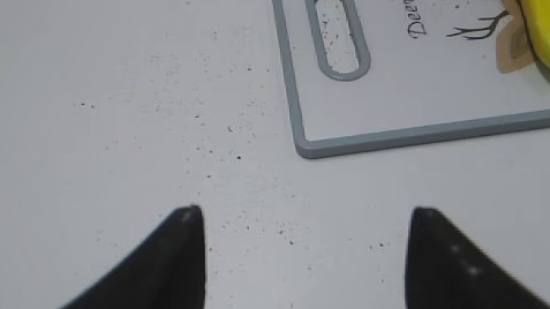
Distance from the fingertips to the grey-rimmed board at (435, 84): 31.5 cm.
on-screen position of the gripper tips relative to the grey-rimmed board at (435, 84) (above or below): Below.
